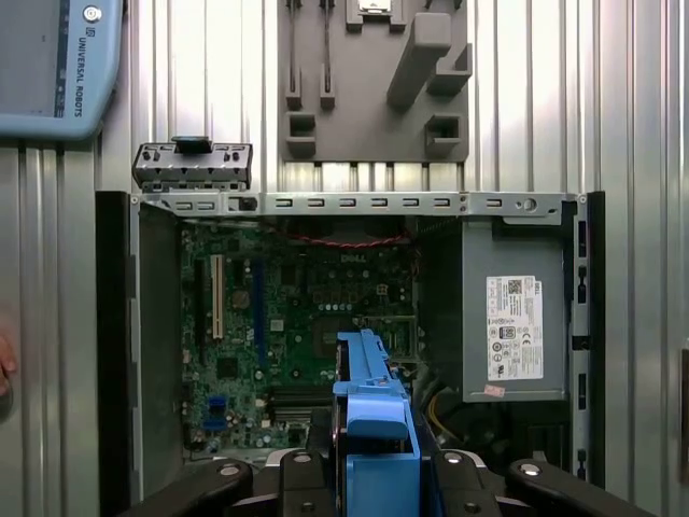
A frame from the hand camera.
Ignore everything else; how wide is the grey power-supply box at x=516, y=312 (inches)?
Best guess: 3.1in.
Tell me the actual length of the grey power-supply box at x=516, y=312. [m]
Best guess, 0.118m.
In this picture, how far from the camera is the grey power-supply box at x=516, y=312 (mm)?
Maybe 316mm.
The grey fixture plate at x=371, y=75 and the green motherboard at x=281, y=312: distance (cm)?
Somewhere around 27.5cm.
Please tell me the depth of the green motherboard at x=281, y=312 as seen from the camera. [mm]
Approximately 448mm.
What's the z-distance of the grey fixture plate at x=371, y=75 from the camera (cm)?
46.3cm from the camera.
